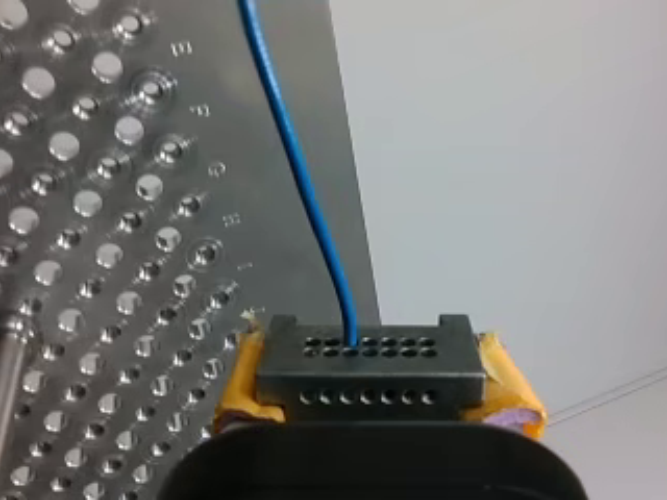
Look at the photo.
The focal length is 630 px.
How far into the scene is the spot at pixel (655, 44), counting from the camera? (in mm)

That's 1000 millimetres.

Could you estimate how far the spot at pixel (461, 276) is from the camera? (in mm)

About 1077 millimetres from the camera.

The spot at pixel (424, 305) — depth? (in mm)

I'd say 1079 millimetres.

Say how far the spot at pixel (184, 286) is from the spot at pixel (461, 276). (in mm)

Best guess: 889 millimetres.

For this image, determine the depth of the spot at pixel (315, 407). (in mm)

It's 113 millimetres away.

